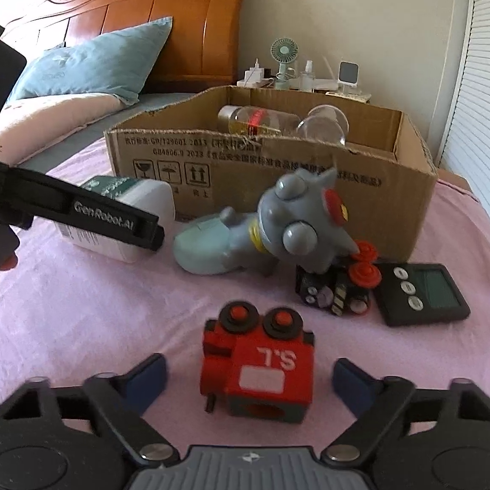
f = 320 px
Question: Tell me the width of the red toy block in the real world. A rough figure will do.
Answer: about 2 inches

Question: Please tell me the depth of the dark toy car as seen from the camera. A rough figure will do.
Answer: about 7 inches

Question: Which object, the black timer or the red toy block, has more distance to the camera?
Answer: the black timer

